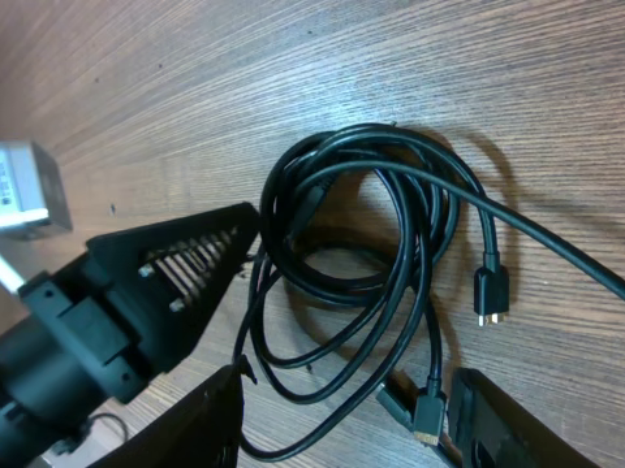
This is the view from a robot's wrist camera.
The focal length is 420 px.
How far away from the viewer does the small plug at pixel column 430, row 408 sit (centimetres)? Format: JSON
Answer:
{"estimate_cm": 20.6}
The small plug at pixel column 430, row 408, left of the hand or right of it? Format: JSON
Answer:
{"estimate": "right"}
